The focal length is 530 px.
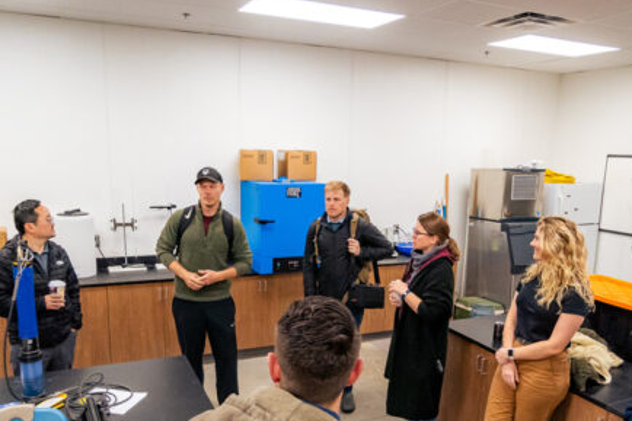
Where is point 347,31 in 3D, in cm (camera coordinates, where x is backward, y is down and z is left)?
(-477, -151, -29)

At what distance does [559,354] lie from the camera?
239 cm

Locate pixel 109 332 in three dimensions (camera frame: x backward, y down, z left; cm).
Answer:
(-441, 104, 169)

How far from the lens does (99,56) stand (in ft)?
15.9

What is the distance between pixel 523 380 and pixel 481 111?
450 cm

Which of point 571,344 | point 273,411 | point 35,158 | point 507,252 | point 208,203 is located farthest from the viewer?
point 507,252

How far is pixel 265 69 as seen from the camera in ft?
17.6

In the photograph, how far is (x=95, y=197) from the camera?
4884mm

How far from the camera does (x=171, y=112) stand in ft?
16.6

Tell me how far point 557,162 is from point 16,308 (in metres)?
6.27

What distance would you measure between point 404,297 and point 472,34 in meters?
2.72

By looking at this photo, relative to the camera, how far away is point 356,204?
229 inches

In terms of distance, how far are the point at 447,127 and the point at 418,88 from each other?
0.58 meters

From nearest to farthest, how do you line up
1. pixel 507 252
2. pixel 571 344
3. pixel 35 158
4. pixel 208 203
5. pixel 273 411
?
pixel 273 411 < pixel 571 344 < pixel 208 203 < pixel 35 158 < pixel 507 252

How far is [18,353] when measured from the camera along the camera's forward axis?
7.58 feet

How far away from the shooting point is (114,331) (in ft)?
14.5

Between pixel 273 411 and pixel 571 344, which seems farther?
pixel 571 344

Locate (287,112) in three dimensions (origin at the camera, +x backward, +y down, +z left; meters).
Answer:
(-5.48, -0.94, 0.26)

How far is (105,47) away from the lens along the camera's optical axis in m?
4.85

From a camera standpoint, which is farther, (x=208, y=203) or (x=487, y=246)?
(x=487, y=246)

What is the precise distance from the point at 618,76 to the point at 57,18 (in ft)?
18.6

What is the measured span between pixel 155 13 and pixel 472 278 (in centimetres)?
428
